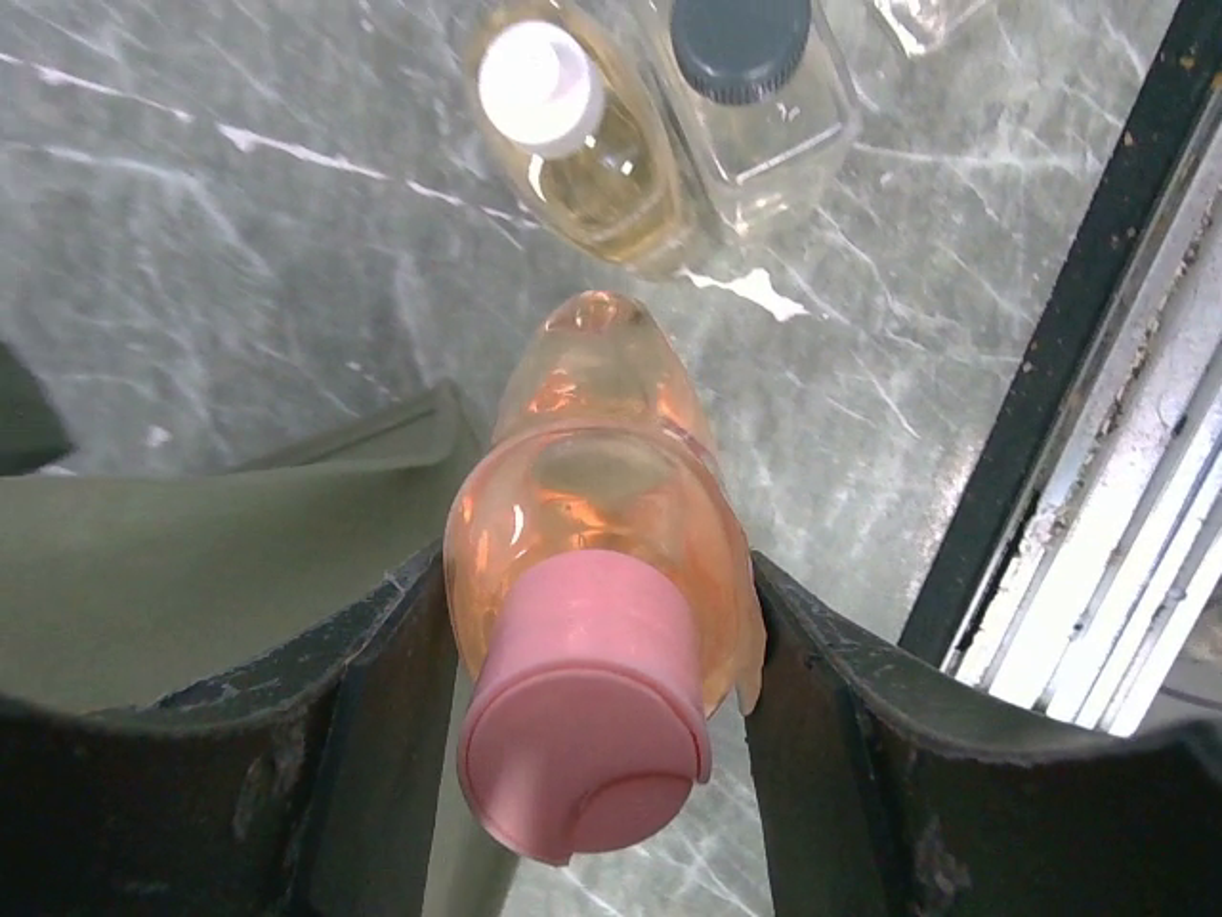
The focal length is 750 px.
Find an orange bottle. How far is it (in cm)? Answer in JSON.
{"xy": [604, 606], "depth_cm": 10.2}
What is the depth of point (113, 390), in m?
0.441
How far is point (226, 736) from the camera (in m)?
0.055
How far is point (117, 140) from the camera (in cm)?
41.4
